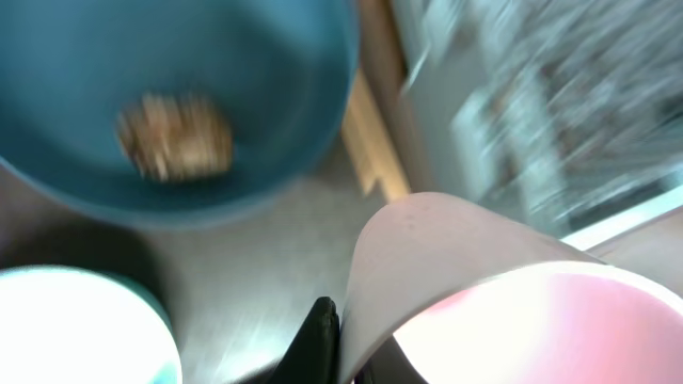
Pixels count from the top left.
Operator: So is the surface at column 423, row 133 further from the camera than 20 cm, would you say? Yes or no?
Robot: yes
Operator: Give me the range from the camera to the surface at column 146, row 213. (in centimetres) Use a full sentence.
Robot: The surface at column 146, row 213 has a depth from the camera of 17.9 cm.
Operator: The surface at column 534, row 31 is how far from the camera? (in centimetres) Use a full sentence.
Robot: From where the picture was taken, the surface at column 534, row 31 is about 30.3 cm away.
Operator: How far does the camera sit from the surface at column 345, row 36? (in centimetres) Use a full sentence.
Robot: In camera coordinates, the surface at column 345, row 36 has a depth of 21.7 cm.
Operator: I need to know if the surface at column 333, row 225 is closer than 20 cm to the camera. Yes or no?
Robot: no
